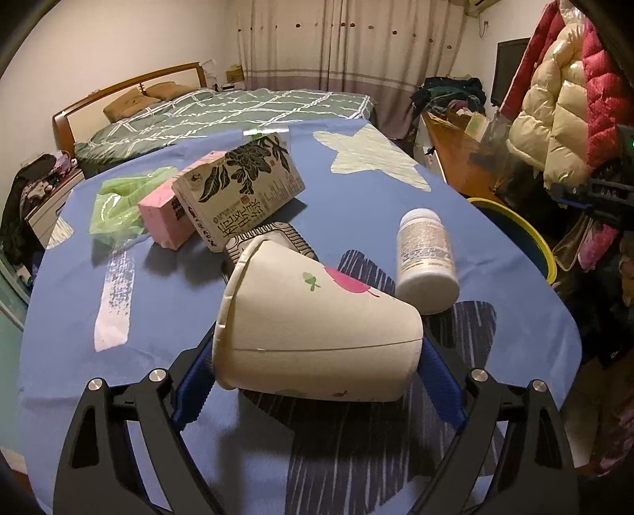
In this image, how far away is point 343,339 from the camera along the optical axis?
9.2cm

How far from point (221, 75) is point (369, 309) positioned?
3.86 m

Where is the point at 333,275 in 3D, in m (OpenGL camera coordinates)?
(0.008, -0.007, -0.109)

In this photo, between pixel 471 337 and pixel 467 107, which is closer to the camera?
pixel 471 337

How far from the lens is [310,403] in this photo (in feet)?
0.42

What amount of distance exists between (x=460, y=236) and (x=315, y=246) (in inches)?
6.67

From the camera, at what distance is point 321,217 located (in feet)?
0.83

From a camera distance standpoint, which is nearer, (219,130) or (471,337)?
(471,337)

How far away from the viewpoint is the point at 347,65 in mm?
2231

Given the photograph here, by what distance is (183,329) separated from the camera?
0.16 m

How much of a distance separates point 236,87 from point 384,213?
3597mm

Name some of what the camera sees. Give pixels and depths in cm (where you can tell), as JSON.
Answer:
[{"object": "bed", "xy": [237, 115], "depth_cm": 122.9}, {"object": "dark ribbed box", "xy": [274, 237]}, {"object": "printed carton", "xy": [241, 190], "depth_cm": 20.1}, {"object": "green bag", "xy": [118, 202], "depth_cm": 23.4}, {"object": "bin", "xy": [515, 234], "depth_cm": 40.2}, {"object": "white paper cup", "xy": [317, 329], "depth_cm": 9.2}]

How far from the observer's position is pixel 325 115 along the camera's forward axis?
1.20 metres

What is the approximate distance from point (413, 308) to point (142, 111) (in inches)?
92.52

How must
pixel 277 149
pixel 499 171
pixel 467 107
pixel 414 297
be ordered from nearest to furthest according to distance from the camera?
pixel 414 297 < pixel 277 149 < pixel 499 171 < pixel 467 107

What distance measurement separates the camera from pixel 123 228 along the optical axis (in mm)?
214

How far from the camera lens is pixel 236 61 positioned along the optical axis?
243.7 cm

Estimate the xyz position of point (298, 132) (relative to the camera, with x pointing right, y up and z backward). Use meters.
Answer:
(-0.031, 0.240, -0.408)
